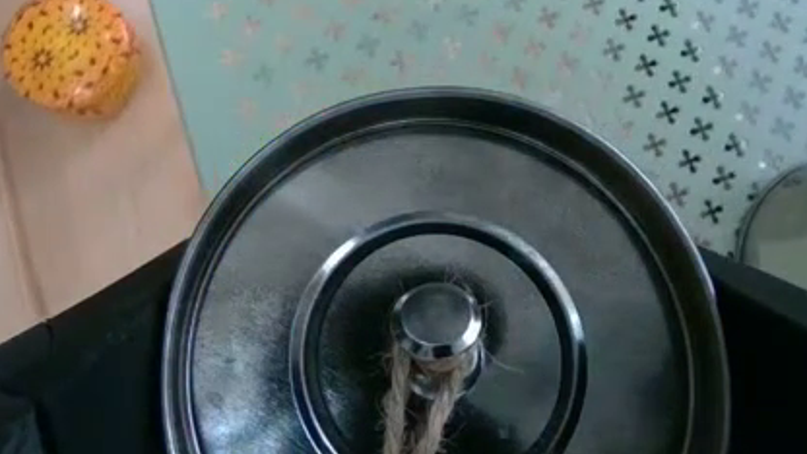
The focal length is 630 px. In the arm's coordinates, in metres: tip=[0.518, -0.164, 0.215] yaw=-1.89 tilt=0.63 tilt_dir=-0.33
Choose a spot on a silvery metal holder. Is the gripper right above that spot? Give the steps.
Silvery metal holder: pixel (441, 324)
Spot straight below the gripper: (442, 271)
Offset right in the picture ~ -0.003 m
Offset up in the picture ~ -0.009 m
Picture right, in the arm's axes = (cos(yaw), sin(yaw)) = (cos(-1.89), sin(-1.89)) = (-0.314, -0.949)
Picture up, in the arm's axes = (-sin(yaw), cos(yaw)) = (0.949, -0.314)
Move = offset right * picture right + offset up * picture up = -0.003 * (-0.314, -0.949) + (-0.009) * (0.949, -0.314) = (-0.008, 0.006) m
Target = tip + move = (0.518, -0.164) + (-0.008, 0.006) = (0.510, -0.158) m
Distance to move = sqrt((-0.008)**2 + 0.006**2) = 0.010 m
Lined up (within 0.02 m)? 0.010 < 0.02, so yes
